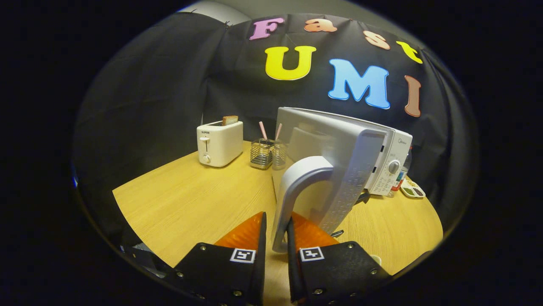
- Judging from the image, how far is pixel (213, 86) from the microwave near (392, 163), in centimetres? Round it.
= 111
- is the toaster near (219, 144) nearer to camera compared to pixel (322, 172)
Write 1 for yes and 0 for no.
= 0
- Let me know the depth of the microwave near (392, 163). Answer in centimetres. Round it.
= 28
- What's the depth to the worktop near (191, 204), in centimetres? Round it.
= 29
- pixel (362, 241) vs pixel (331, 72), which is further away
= pixel (331, 72)
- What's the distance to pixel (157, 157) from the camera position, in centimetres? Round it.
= 62
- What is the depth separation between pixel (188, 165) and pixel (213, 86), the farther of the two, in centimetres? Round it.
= 29
